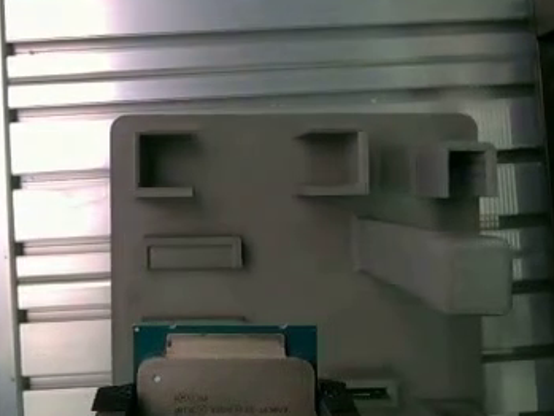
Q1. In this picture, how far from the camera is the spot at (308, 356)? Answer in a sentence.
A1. The distance from the camera to the spot at (308, 356) is 16.3 centimeters.

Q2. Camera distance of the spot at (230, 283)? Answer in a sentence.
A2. Measured from the camera, the spot at (230, 283) is 37.3 centimeters away.

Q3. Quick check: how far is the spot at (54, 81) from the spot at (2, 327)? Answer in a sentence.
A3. The straight-line distance between the spot at (54, 81) and the spot at (2, 327) is 15.0 centimeters.

